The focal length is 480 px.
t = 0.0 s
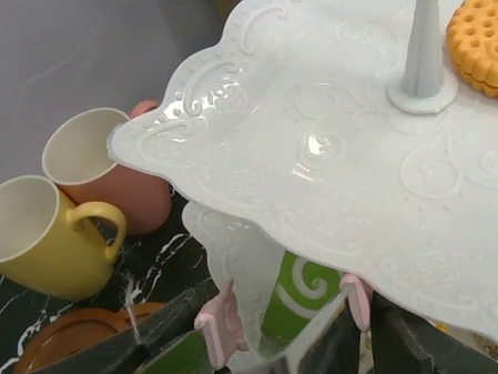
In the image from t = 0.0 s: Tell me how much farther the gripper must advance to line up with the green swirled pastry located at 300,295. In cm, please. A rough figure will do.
4 cm
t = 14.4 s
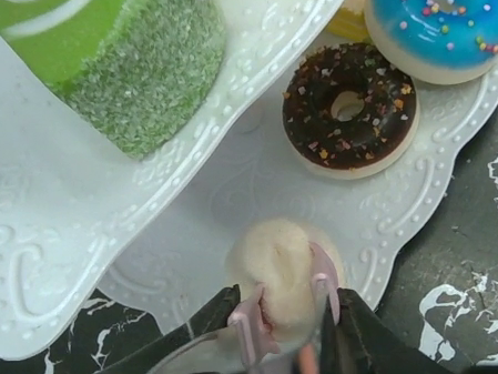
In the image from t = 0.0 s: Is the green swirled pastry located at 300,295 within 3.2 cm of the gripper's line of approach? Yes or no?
No
